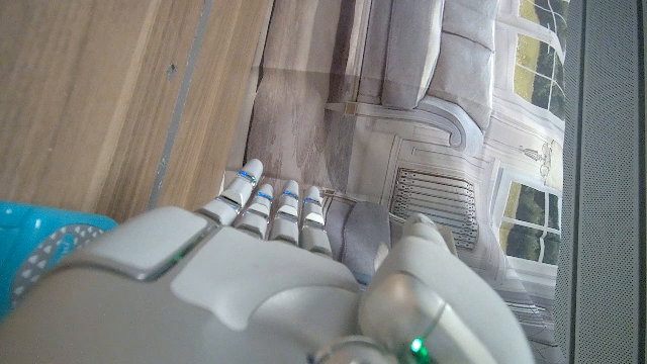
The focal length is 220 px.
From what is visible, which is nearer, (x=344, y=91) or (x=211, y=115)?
(x=211, y=115)

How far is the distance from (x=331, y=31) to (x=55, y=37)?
0.503 metres

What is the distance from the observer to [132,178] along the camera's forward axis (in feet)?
0.643

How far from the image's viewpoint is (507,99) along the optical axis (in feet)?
1.745

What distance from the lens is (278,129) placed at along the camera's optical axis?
0.514 m

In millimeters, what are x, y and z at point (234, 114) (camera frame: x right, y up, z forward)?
(-176, 139, 462)

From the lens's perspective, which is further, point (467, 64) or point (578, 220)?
point (578, 220)

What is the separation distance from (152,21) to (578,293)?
5.343 ft

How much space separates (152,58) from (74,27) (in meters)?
0.068

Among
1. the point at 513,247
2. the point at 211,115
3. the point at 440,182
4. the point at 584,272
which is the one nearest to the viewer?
the point at 211,115

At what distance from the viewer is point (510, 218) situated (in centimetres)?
54.4

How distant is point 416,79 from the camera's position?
488mm

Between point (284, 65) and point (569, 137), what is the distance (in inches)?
59.75

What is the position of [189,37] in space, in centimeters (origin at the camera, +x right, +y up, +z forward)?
(-13.6, 14.5, 23.5)

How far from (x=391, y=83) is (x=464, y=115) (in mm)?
174

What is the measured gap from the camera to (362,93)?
49.4 centimetres

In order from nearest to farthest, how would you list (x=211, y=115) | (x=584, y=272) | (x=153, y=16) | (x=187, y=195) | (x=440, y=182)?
1. (x=153, y=16)
2. (x=187, y=195)
3. (x=211, y=115)
4. (x=440, y=182)
5. (x=584, y=272)

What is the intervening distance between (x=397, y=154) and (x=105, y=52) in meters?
0.464

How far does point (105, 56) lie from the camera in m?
0.144

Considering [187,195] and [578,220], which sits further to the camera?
[578,220]

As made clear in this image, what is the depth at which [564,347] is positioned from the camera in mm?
1002

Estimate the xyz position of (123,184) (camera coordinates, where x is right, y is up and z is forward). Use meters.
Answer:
(-0.163, 0.002, 0.187)

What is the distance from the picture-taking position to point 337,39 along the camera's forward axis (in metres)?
0.508
